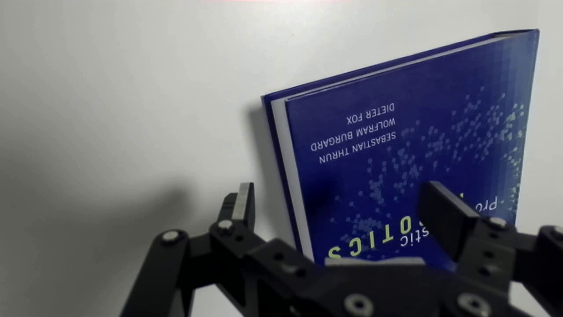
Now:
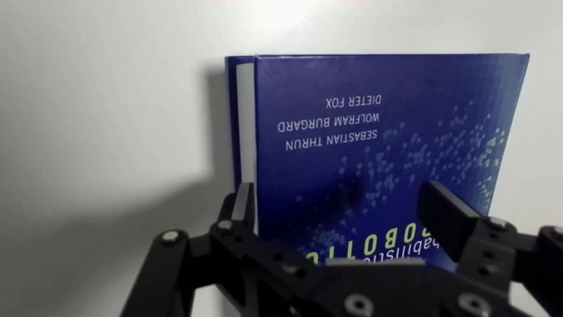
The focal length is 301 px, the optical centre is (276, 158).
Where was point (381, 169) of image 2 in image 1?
[404, 162]
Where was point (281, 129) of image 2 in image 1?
[314, 149]
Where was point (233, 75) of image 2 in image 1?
[269, 109]
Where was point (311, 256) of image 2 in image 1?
[354, 241]
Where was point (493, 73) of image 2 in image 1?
[501, 57]
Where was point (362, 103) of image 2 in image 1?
[378, 113]
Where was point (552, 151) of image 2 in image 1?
out of view
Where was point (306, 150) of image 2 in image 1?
[337, 160]
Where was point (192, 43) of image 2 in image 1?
[234, 91]
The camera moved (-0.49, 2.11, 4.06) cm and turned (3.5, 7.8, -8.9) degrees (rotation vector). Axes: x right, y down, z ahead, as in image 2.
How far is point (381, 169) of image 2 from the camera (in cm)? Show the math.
Same point in image 1: (404, 162)
Lens distortion: small
Corrected for the turn = (404, 162) rotated by (-3.5, -7.8, 8.9) degrees = (355, 196)
Disparity in y = 196 - 169 = 27 px
Pixels from centre = 196 - 158 = 38 px
Depth = (focal length · move down - pixels from centre · move ahead) / disparity = (301 · 2.11 - 38 · 4.06) / 27 = (635.11 - 154.28) / 27 = 480.83 / 27 = 17.8 cm
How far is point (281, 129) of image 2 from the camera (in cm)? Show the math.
Same point in image 1: (314, 149)
Lens distortion: small
Corrected for the turn = (314, 149) rotated by (-3.5, -7.8, 8.9) degrees = (272, 170)
Disparity in y = 170 - 129 = 41 px
Pixels from centre = 170 - 158 = 12 px
Depth = (focal length · move down - pixels from centre · move ahead) / disparity = (301 · 2.11 - 12 · 4.06) / 41 = (635.11 - 48.72) / 41 = 586.39 / 41 = 14.3 cm
